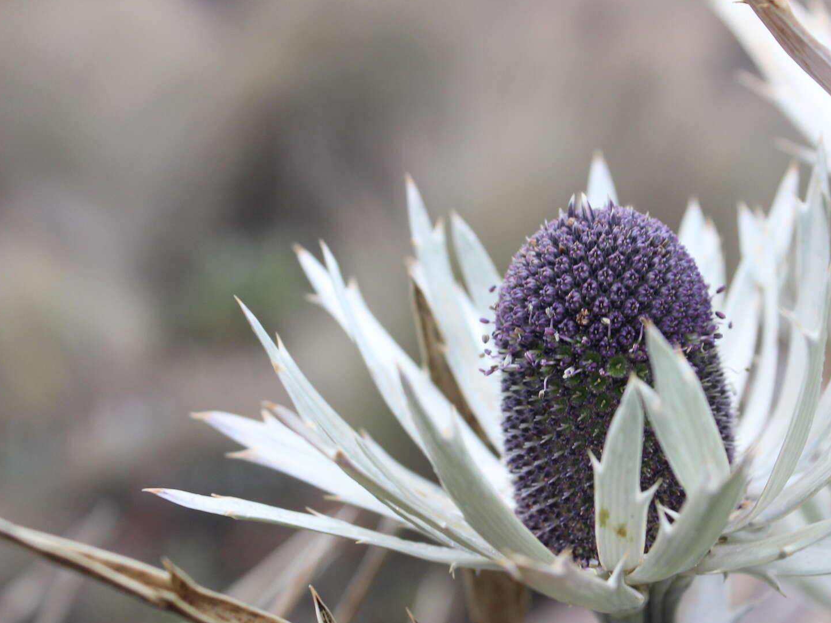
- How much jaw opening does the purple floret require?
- 2.8 cm
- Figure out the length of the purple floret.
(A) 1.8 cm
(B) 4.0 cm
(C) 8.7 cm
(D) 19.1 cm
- B
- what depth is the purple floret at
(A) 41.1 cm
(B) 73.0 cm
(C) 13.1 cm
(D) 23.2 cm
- C
